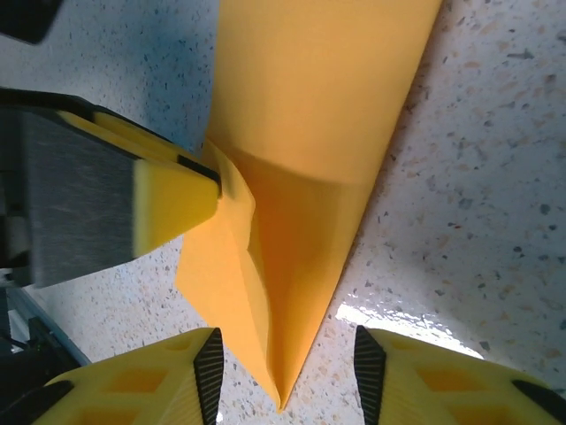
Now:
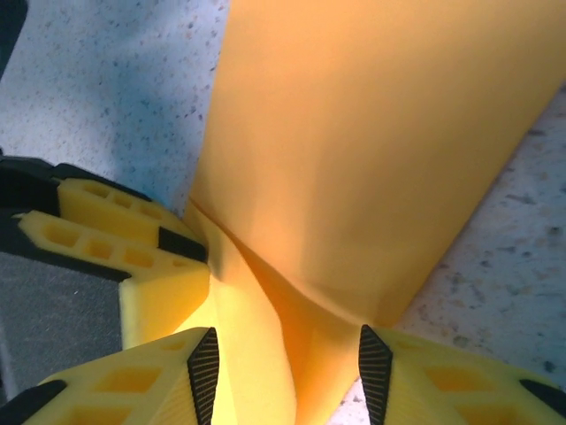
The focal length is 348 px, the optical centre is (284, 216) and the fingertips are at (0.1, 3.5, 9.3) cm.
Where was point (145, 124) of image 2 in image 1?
[180, 62]
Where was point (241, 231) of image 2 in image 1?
[253, 145]
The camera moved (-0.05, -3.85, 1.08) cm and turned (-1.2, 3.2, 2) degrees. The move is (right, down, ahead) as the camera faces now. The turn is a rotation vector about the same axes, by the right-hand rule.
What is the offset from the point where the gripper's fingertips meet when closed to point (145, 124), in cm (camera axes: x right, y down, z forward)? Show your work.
In image 1: (180, 62)
Lens distortion: small
Without the rotation = (180, 62) rotated by (1.2, -3.2, -2) degrees = (152, 54)
Disparity in y = 54 - 124 = -70 px
Pixels from centre = 54 - 216 = -162 px
Depth = (focal length * move down - pixels from centre * move ahead) / disparity = (348 * (-3.85) - (-162) * 1.08) / (-70) = (-1339.8 - (-174.96)) / (-70) = -1164.84 / (-70) = 16.6 cm
Right of the camera = (x - centre x) * depth / focal length = (145 - 284) * 16.6 / 348 = -6.6 cm
Down from the camera = (y - centre y) * depth / focal length = (124 - 216) * 16.6 / 348 = -4.4 cm
Offset = (right, down, depth) - fingertips = (-6.6, -4.4, 16.6) - (0.1, 3.5, 9.3) = (-6.7, -7.9, 7.3) cm
Between the fingers? no
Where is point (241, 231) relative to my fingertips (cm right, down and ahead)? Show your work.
In image 1: (253, 145)
Lens distortion: small
Without the rotation = (253, 145) rotated by (1.2, -3.2, -2) degrees = (230, 138)
Disparity in y = 138 - 231 = -93 px
Pixels from centre = 138 - 216 = -78 px
Depth = (focal length * move down - pixels from centre * move ahead) / disparity = (348 * (-3.85) - (-78) * 1.08) / (-93) = (-1339.8 - (-84.24)) / (-93) = -1255.56 / (-93) = 13.5 cm
Right of the camera = (x - centre x) * depth / focal length = (241 - 284) * 13.5 / 348 = -1.7 cm
Down from the camera = (y - centre y) * depth / focal length = (231 - 216) * 13.5 / 348 = 0.6 cm
Offset = (right, down, depth) - fingertips = (-1.7, 0.6, 13.5) - (0.1, 3.5, 9.3) = (-1.8, -2.9, 4.2) cm
Between the fingers? no
